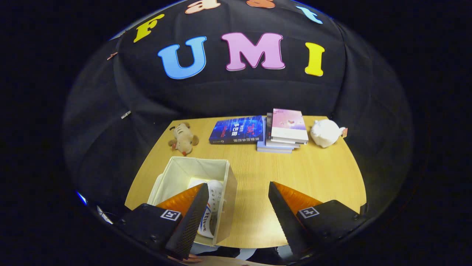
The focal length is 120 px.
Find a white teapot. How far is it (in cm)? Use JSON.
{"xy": [326, 133], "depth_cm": 45.7}
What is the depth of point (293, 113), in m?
0.618
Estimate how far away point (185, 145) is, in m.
0.562
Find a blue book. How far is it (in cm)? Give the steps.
Pixel: (237, 129)
Edge pixels: (212, 130), (263, 129)
Span in the image = sqrt((263 - 212)^2 + (130 - 129)^2) = 51 px
True span: about 26.5 cm
Distance from the camera = focal length * true span / span in the image = 120 * 26.5 / 51 = 62.4 cm
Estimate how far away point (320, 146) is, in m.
0.526
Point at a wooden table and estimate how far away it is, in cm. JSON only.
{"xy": [305, 173], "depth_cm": 42.1}
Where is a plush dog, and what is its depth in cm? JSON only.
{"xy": [183, 139], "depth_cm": 58.9}
